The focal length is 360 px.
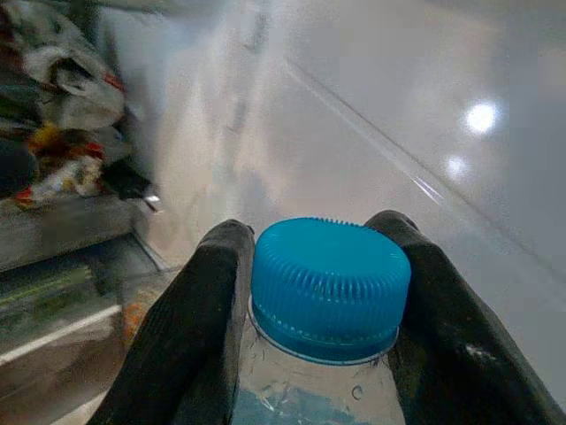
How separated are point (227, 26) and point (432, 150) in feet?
0.78

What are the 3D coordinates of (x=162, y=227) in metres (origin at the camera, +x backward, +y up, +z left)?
(-0.541, -0.027, 0.182)

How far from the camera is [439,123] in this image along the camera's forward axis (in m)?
0.20

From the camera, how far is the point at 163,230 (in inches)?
21.33

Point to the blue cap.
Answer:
(329, 284)

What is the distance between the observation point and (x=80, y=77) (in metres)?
0.44

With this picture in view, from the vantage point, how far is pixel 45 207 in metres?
0.46

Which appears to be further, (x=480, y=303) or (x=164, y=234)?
(x=164, y=234)

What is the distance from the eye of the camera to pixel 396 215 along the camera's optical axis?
0.10 m

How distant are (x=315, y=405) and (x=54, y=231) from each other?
53.5 centimetres

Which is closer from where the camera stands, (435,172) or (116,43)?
(435,172)

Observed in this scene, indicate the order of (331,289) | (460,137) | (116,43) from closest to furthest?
(331,289) → (460,137) → (116,43)

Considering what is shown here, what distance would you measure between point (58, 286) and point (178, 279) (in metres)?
0.55

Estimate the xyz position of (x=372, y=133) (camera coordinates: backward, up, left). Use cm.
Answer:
(-23.2, 5.0, -5.8)

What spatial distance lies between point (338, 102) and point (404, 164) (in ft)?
0.22

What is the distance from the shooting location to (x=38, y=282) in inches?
19.81

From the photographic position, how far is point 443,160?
20.3cm

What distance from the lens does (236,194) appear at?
1.210ft
